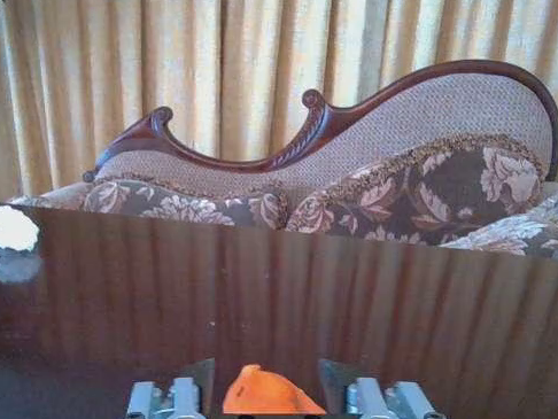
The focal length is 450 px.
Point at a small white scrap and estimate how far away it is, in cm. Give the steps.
Position in the image: (2, 225)
Edge pixels: (2, 247), (11, 207)
Size in the image = sqrt((11 - 2)^2 + (247 - 207)^2) = 41 px
Real size ≈ 3.9 cm
Depth = focal length * real size / size in the image = 450 * 3.9 / 41 = 42.8 cm
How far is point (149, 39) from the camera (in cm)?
212.5
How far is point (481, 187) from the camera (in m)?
1.26
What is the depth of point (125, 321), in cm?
30.8
